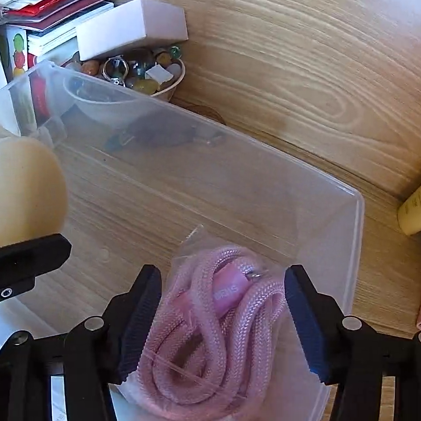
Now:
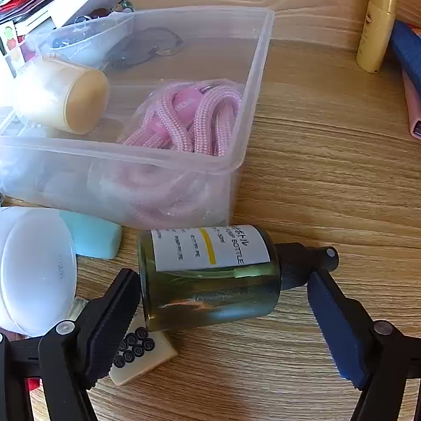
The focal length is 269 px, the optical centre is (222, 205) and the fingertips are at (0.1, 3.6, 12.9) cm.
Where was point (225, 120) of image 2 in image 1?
[266, 324]
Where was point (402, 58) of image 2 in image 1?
out of view
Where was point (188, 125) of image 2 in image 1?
[225, 320]
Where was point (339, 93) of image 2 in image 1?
[371, 269]
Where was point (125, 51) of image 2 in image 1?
[156, 123]
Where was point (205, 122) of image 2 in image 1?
[246, 331]
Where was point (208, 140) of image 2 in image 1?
[245, 354]
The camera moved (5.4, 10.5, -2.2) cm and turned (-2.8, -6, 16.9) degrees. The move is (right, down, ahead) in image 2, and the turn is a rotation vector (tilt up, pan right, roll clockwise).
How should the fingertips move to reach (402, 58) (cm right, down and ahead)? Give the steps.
Same point in image 1: out of view, so can't triangulate
Depth by eye ≈ 18.5 cm
Right of the camera ≈ 17.2 cm
Down from the camera ≈ -14.0 cm
Offset = (right, down, depth) − fingertips = (17.2, -14.0, 18.5) − (0.1, 3.6, 12.9) = (17.1, -17.6, 5.6) cm
Would closing now pinch that exact spot? no
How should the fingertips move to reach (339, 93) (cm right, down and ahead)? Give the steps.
Same point in image 1: (371, 269)
Lens distortion: too large to triangulate
Depth by eye ≈ 21.5 cm
Right of the camera ≈ 10.7 cm
Down from the camera ≈ -10.2 cm
Offset = (right, down, depth) − fingertips = (10.7, -10.2, 21.5) − (0.1, 3.6, 12.9) = (10.6, -13.8, 8.6) cm
Would closing now pinch that exact spot? no
